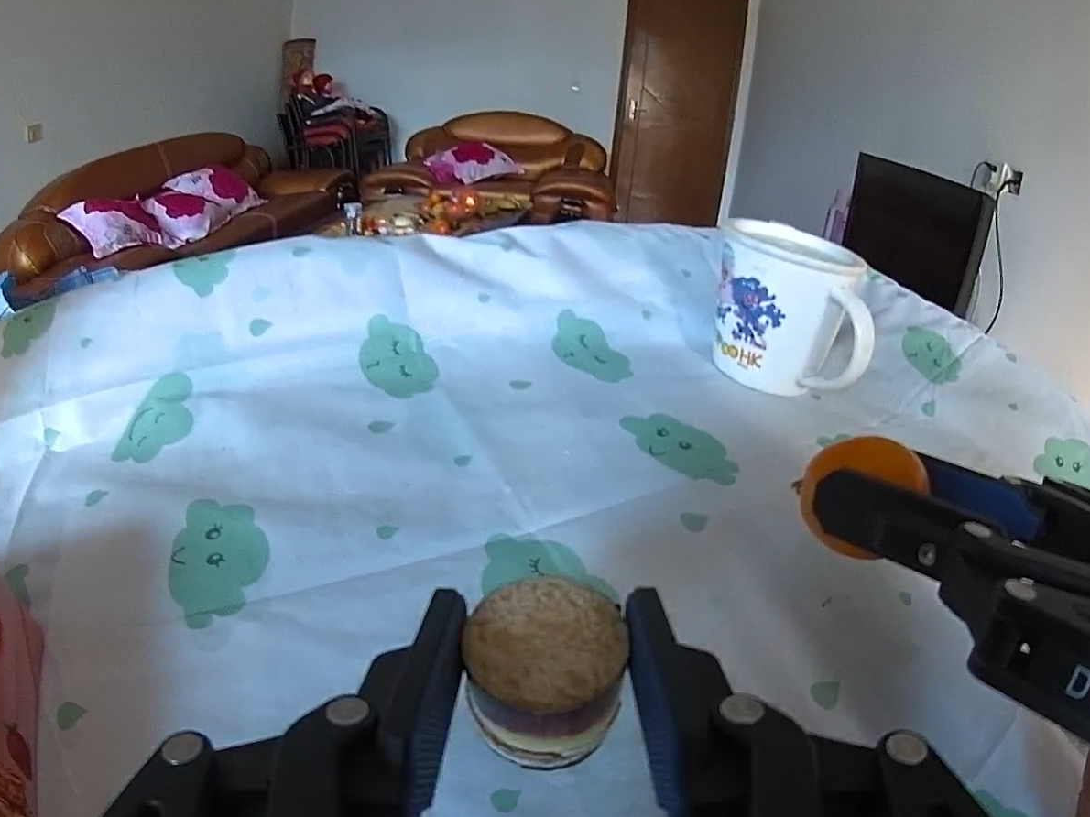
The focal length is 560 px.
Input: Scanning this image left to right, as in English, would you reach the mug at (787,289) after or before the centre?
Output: After.
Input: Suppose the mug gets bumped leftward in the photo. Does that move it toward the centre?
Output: Yes.
